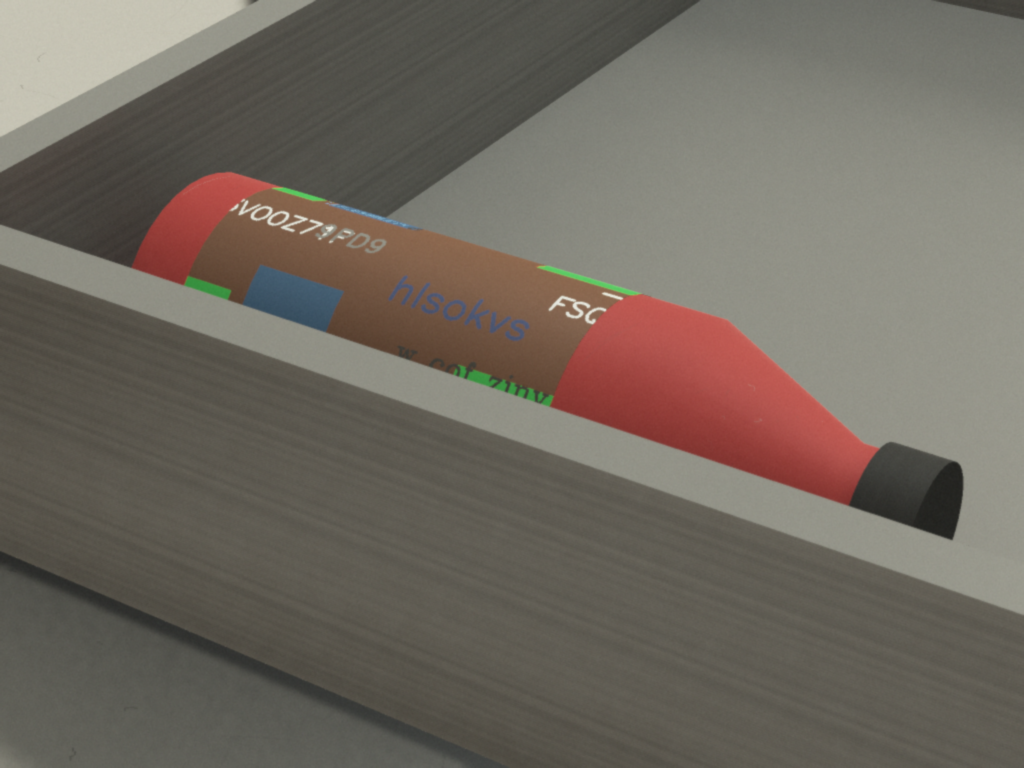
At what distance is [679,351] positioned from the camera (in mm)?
426

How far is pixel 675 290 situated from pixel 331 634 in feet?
0.569

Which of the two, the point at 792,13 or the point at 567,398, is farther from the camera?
the point at 792,13

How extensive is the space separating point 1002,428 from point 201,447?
19.3 centimetres

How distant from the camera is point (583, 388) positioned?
426 mm

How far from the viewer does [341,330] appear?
1.481 feet

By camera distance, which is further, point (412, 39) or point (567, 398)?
point (412, 39)

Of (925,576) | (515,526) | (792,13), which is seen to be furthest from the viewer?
(792,13)

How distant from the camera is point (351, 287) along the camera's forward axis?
45.4 centimetres

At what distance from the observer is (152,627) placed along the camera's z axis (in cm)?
45.3

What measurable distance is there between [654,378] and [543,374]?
23 mm

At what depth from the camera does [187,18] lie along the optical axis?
73.0 cm

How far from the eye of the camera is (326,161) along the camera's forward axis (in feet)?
1.849

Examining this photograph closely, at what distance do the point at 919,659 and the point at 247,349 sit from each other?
13.5cm

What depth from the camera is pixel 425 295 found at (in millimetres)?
448

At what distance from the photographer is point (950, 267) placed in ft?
1.867

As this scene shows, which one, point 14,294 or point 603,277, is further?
point 603,277

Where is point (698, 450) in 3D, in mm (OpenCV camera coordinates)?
(36, 13, 419)

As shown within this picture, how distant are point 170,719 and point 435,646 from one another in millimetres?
59

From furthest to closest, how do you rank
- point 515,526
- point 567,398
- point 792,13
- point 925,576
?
1. point 792,13
2. point 567,398
3. point 515,526
4. point 925,576

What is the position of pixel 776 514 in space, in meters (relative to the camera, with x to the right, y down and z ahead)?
(0.043, 0.021, 0.352)

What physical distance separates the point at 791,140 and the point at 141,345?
27.5 centimetres

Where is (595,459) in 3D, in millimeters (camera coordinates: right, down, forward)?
(14, 13, 366)
